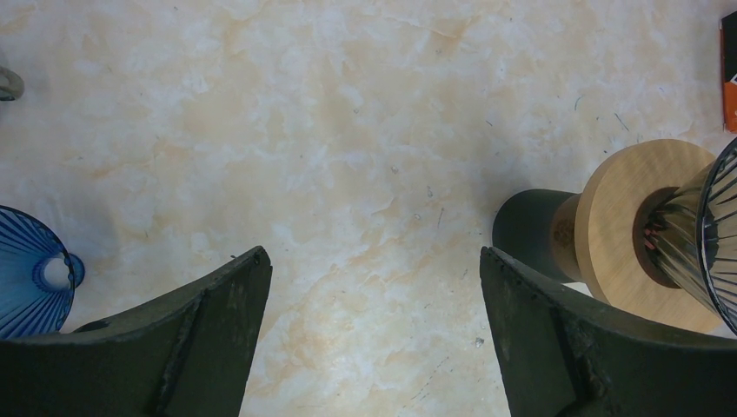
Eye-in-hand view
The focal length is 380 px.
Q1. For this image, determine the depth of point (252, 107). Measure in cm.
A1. 31.8 centimeters

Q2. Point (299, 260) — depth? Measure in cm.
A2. 31.8 centimeters

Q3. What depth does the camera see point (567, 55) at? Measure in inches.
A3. 15.1 inches

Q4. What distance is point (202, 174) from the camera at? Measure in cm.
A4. 30.7 centimeters

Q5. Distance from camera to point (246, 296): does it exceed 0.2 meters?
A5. no

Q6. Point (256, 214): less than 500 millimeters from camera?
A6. yes

